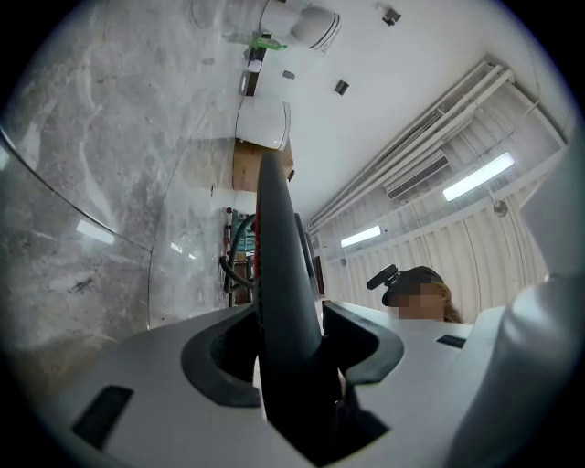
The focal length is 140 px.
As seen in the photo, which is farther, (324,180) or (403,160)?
(324,180)

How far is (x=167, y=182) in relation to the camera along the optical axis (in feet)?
0.531

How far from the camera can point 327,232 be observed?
4.531 metres

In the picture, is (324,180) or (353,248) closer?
(324,180)

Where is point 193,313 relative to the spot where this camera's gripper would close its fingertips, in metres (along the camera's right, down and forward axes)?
(-0.249, 0.144, 0.157)

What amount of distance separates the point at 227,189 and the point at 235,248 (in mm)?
550

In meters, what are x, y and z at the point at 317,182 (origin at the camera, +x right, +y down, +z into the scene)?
(0.578, -1.160, 3.006)

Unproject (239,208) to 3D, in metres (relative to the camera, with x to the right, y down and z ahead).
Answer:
(-1.045, -0.483, 2.603)

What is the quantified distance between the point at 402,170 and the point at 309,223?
3443 millimetres

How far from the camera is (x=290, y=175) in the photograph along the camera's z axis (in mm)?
2678

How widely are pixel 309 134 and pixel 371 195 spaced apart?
6.642ft

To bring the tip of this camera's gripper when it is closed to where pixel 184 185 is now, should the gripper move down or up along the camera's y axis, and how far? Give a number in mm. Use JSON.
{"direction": "up", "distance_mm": 150}

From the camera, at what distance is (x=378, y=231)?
7.803 ft

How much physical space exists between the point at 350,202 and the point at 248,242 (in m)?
2.742

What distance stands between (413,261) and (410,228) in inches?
23.73

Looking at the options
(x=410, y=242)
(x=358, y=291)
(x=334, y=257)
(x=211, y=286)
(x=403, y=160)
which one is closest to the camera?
(x=211, y=286)

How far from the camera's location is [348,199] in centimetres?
316.5

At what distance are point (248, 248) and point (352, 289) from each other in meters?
3.228

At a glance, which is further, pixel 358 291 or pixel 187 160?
pixel 358 291

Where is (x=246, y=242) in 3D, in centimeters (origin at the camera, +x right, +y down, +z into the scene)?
(-39.4, 8.1, 115.7)

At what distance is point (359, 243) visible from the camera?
3272 millimetres

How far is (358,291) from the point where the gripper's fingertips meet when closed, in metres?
3.756

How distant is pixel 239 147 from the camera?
4.049 ft

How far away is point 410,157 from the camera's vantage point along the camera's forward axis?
1.701 metres

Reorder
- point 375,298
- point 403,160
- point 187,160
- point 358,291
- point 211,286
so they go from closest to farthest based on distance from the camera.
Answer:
1. point 187,160
2. point 211,286
3. point 403,160
4. point 375,298
5. point 358,291

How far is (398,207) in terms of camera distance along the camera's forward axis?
229.5 centimetres

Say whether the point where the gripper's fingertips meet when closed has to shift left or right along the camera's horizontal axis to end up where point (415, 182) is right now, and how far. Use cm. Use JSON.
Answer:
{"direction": "right", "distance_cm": 210.9}
